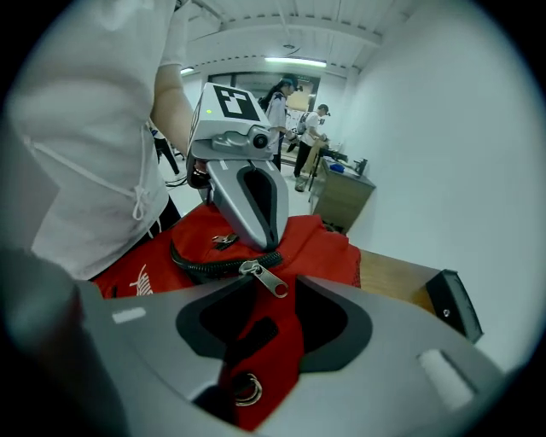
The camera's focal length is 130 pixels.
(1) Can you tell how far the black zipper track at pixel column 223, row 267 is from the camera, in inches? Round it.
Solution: The camera sees the black zipper track at pixel column 223, row 267 at a depth of 4 inches.
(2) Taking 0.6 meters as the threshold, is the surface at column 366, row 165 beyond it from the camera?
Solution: yes
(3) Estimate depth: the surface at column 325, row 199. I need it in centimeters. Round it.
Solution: The surface at column 325, row 199 appears at a camera distance of 126 centimeters.
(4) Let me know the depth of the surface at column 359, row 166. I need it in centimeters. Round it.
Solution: The camera is separated from the surface at column 359, row 166 by 131 centimeters.
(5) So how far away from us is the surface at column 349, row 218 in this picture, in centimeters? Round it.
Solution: The estimated depth of the surface at column 349, row 218 from the camera is 130 centimeters.
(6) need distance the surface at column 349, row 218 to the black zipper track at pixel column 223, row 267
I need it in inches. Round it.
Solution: The distance from the surface at column 349, row 218 to the black zipper track at pixel column 223, row 267 is 59 inches.
